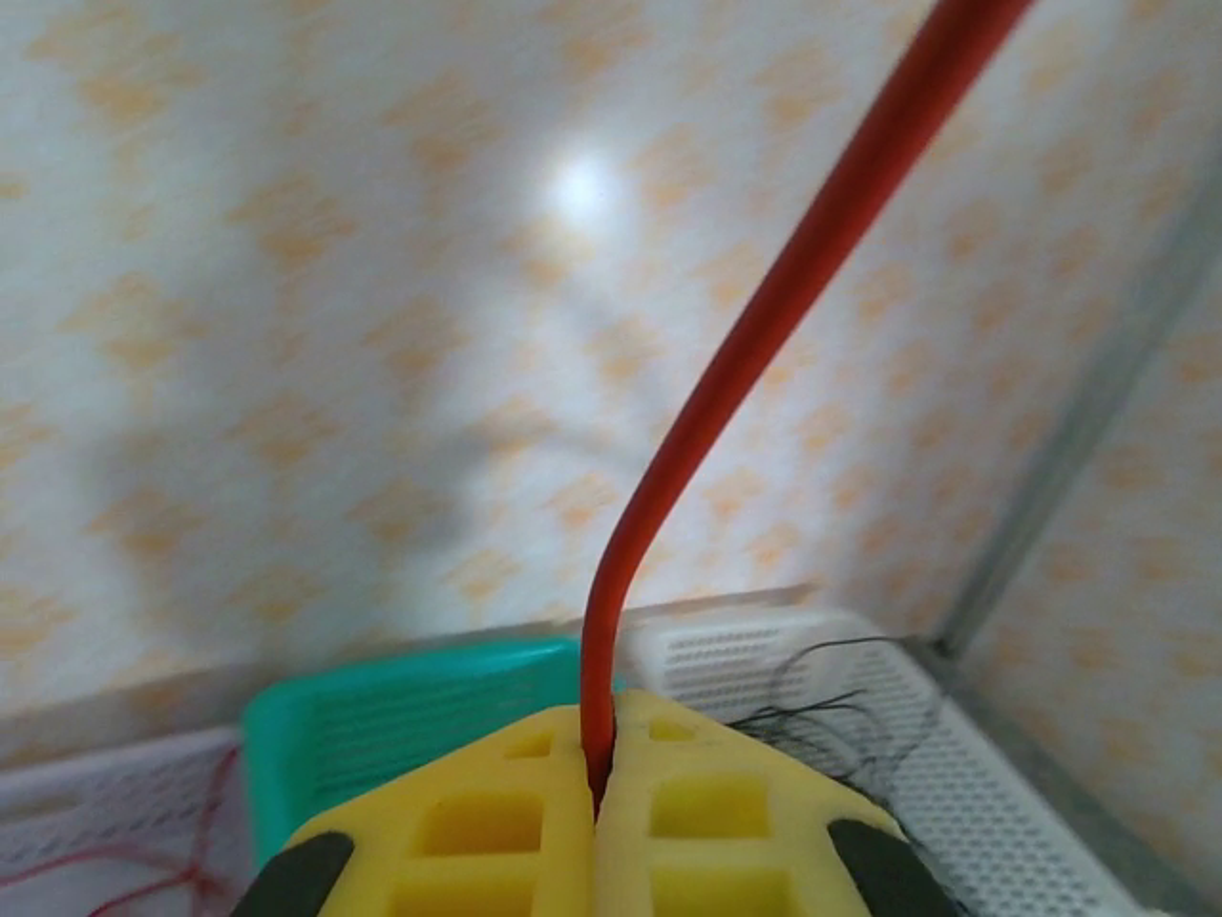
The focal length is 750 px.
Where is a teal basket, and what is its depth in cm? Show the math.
Pixel: (337, 734)
Opposite edges: (248, 784), (528, 640)
Size in pixels = sqrt((528 - 248)**2 + (784 - 640)**2) = 315 px
True size ~ 21.9 cm
Depth = focal length * true size / size in pixels = 750 * 21.9 / 315 = 52.1 cm
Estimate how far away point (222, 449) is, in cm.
43.0
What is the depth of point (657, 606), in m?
0.679
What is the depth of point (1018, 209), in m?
0.603
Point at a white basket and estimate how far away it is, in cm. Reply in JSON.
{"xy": [1007, 854], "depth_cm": 57.3}
